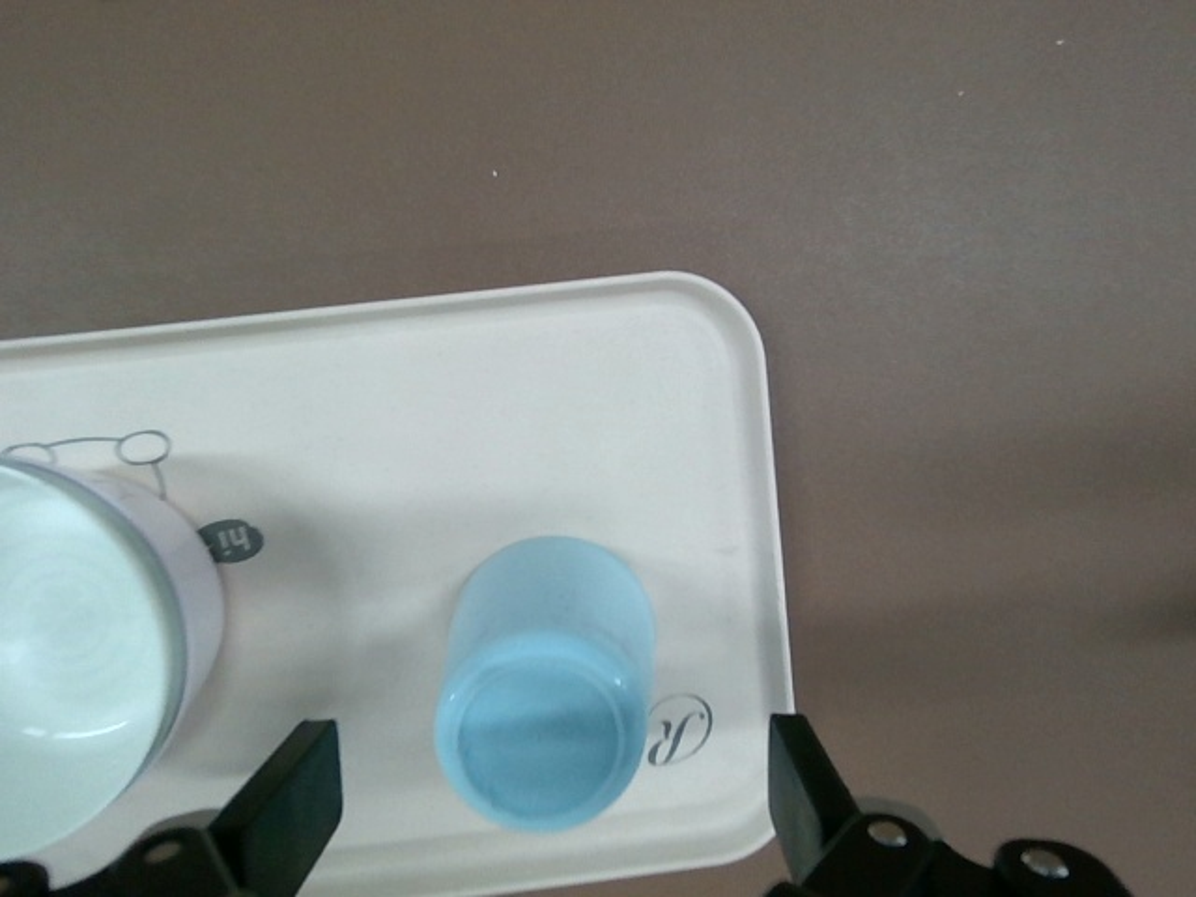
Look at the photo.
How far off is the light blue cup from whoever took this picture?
7.2 in

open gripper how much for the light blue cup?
2.1 in

